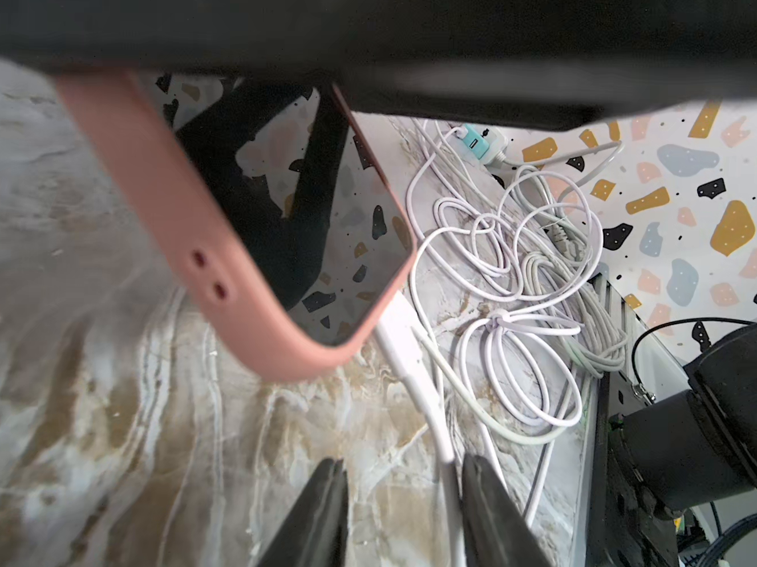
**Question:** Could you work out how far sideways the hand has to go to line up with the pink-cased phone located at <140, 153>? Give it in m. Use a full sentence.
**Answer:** With respect to the gripper tips, the lateral displacement of the pink-cased phone located at <140, 153> is 0.031 metres to the left.

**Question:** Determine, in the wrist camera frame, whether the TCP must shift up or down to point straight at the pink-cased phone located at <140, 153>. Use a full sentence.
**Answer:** To be aimed dead at the pink-cased phone located at <140, 153>, I should move in my camera view up.

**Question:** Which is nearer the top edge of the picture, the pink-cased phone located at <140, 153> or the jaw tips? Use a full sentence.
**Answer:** The pink-cased phone located at <140, 153> is closer to the top edge than the jaw tips.

